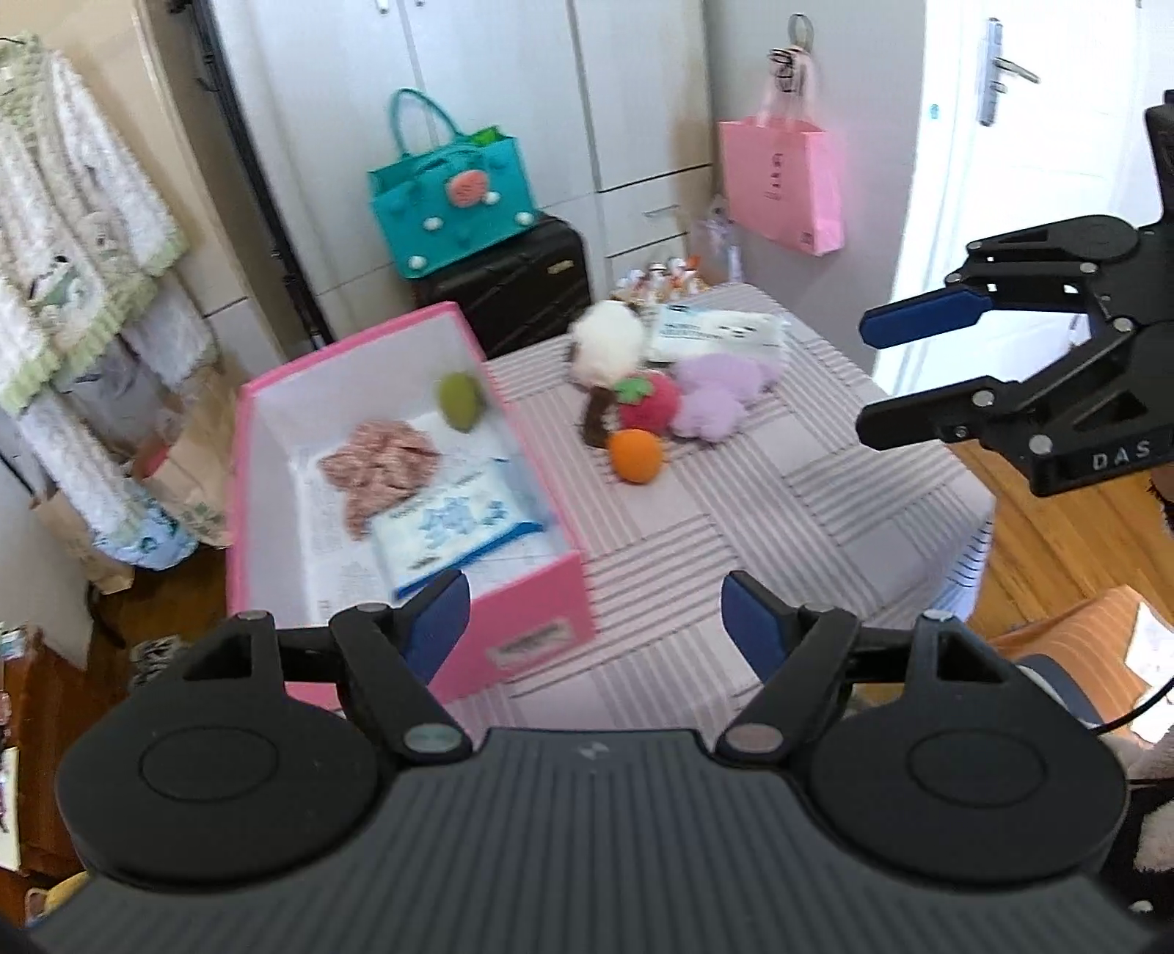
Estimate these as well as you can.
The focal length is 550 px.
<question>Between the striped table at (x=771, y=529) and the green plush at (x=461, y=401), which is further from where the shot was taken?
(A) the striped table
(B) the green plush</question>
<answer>B</answer>
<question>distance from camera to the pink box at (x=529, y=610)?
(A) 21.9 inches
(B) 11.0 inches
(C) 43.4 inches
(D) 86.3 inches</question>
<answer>B</answer>
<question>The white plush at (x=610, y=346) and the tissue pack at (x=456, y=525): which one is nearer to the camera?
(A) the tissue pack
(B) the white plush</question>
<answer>A</answer>
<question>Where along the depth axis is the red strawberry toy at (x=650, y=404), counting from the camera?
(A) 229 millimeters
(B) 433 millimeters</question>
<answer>B</answer>
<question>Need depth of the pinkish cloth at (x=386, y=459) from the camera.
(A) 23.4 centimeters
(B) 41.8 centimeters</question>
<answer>B</answer>
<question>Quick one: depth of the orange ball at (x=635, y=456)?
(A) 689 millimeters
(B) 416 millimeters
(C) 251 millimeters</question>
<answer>B</answer>
